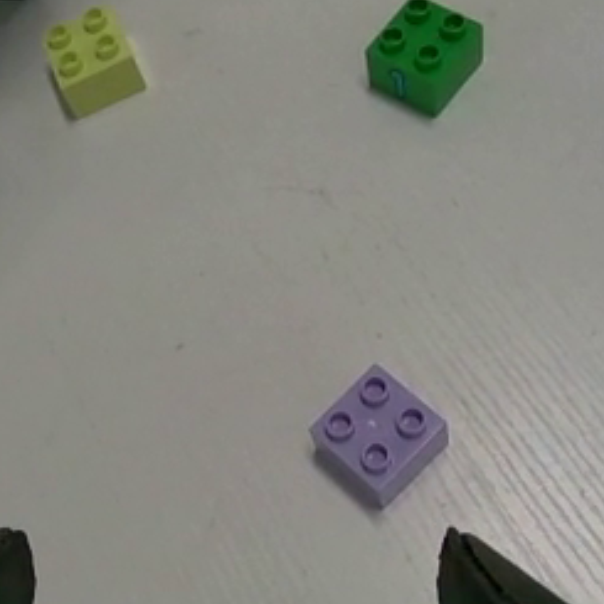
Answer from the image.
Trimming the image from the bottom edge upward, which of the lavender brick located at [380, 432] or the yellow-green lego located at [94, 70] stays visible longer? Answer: the yellow-green lego
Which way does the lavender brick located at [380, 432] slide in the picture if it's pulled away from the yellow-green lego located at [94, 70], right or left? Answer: right
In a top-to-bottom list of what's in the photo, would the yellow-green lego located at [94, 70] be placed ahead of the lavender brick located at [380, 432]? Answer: yes
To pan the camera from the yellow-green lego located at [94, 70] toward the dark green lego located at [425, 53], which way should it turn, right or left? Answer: right
